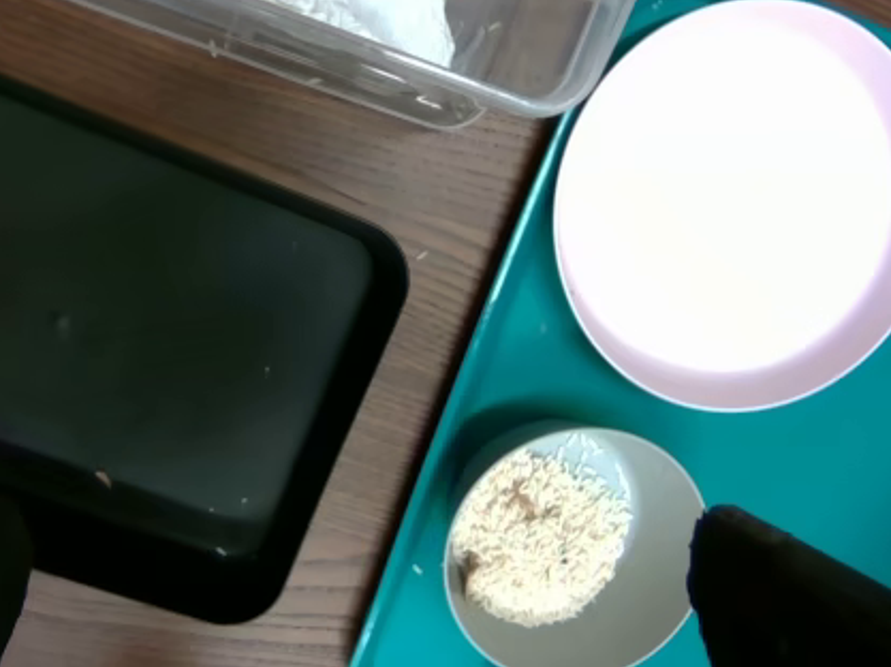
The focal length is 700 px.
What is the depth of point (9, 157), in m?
0.297
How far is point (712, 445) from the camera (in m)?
0.352
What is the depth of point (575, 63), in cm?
21.4
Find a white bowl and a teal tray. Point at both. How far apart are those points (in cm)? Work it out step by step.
White bowl: at (753, 184), depth ≈ 32.9 cm
Teal tray: at (881, 467), depth ≈ 36.4 cm
Difference in the image plane ≈ 16.9 cm
Depth difference = 36.4 - 32.9 = 3.5 cm
Total distance = sqrt(difference in the image plane^2 + depth difference^2) = sqrt(16.9^2 + 3.5^2) = 17.3 cm
